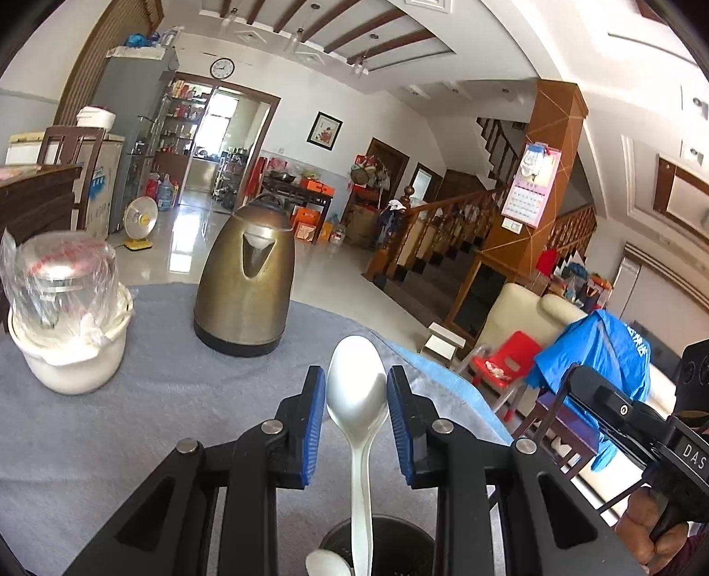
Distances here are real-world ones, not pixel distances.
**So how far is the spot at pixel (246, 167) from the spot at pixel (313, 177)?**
roughly 1.08 metres

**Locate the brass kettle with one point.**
(246, 281)

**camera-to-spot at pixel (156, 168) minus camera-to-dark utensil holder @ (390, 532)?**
roughly 2.82 metres

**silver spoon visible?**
yes

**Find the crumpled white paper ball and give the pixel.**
no crumpled white paper ball visible

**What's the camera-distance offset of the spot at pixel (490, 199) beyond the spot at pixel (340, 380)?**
roughly 3.38 metres

